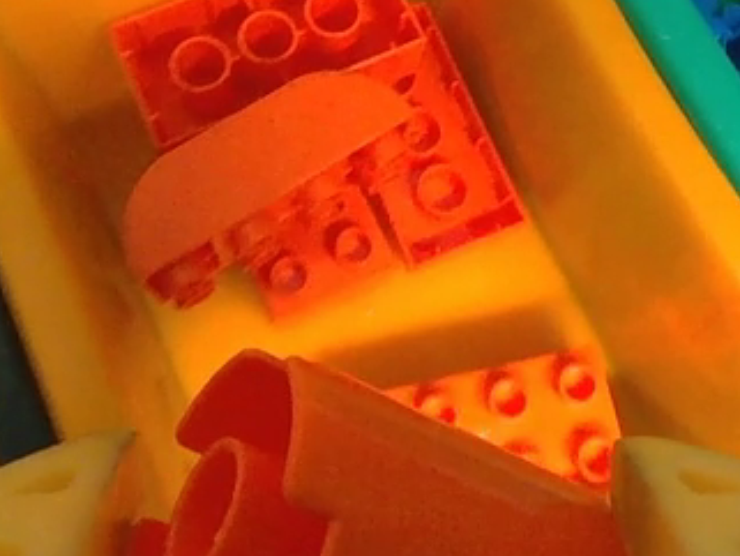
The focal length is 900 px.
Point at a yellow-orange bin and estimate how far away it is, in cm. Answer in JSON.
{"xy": [642, 254], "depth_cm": 18.1}
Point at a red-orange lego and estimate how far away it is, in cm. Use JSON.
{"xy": [353, 552], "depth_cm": 7.4}
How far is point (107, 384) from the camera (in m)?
0.142
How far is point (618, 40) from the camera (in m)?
0.166
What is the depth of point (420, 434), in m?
0.086
